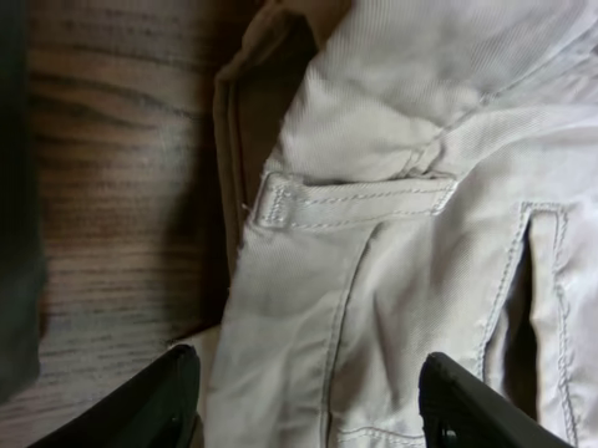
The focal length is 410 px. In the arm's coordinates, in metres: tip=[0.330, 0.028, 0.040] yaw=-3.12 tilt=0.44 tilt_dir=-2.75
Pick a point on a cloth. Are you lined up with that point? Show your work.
Cloth: at (490, 157)
Where the gripper would land: (275, 318)
Error right in the picture ≈ 0.081 m
Error up in the picture ≈ 0.042 m
Picture right, in the arm's axes = (cos(yaw), sin(yaw)) = (cos(-3.12), sin(-3.12)) = (-1.000, -0.022)
Picture up, in the arm's axes = (-sin(yaw), cos(yaw)) = (0.022, -1.000)
Move = error right × picture right + error up × picture up = 0.081 × (-1.000, -0.022) + 0.042 × (0.022, -1.000) = (-0.080, -0.044) m
New position = tip + move = (0.330, 0.028) + (-0.080, -0.044) = (0.250, -0.016) m
Length of the move = √((-0.080)² + (-0.044)²) = 0.091 m
Lined up (within 0.02 m)? 0.091 ≥ 0.02, so no
